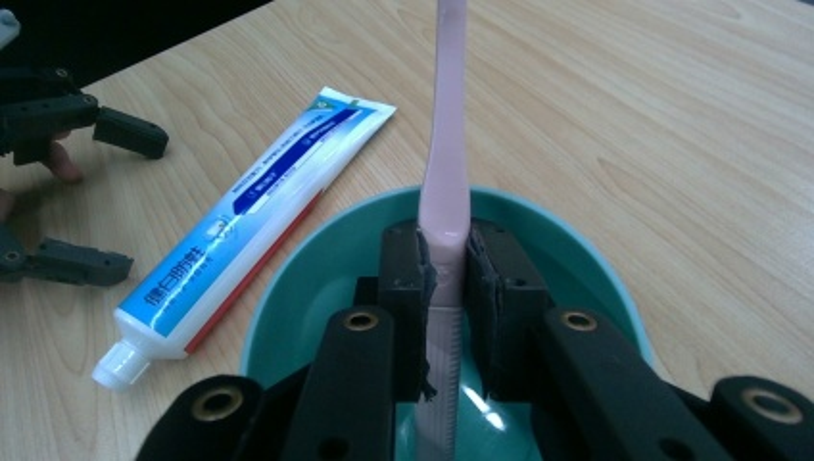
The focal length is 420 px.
The pink toothbrush is at a depth of 9.5 cm.
The tube is at a depth of 18.3 cm.
Based on the photo, the length of the tube is estimated at 20.7 cm.
